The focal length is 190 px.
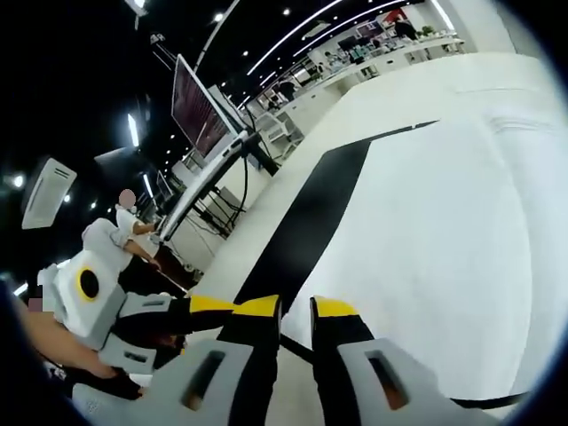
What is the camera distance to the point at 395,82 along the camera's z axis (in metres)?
0.434

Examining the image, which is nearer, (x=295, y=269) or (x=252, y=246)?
(x=295, y=269)

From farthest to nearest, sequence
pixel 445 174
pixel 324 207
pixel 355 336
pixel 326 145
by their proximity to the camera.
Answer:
pixel 326 145
pixel 324 207
pixel 445 174
pixel 355 336

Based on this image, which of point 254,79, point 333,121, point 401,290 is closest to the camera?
point 401,290

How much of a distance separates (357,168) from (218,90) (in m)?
4.977

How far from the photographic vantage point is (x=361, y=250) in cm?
15.2

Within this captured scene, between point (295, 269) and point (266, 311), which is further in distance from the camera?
point (295, 269)

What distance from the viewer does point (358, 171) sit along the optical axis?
0.778 ft

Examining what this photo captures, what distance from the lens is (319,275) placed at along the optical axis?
0.165m

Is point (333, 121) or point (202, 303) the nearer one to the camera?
point (202, 303)

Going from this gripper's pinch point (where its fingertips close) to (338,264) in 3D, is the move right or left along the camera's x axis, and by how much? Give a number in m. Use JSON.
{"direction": "right", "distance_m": 0.038}

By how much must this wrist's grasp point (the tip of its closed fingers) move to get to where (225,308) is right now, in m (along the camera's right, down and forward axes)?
(-0.057, 0.013, 0.008)

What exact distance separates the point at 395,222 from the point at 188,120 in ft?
1.802

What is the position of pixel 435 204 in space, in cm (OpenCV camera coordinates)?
(12.1, -1.1, 12.4)

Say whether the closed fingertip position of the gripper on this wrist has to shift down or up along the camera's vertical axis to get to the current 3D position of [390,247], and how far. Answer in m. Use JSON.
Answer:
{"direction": "up", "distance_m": 0.038}

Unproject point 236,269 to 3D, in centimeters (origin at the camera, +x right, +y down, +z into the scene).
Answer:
(-8.5, 8.1, 27.4)

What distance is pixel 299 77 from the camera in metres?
4.521

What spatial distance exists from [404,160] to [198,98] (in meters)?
0.396

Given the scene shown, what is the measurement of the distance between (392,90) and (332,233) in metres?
0.486

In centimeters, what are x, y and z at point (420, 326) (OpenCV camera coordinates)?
(7.6, 6.4, 7.7)

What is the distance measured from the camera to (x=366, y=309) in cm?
11.2

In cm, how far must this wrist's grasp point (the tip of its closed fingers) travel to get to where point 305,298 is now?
3.3

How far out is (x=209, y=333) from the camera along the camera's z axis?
20.6cm

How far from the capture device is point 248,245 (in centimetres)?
30.3

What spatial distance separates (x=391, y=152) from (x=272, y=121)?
299.5 cm

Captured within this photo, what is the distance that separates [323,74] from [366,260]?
6.173 metres

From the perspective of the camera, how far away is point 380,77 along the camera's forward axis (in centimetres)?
60.6
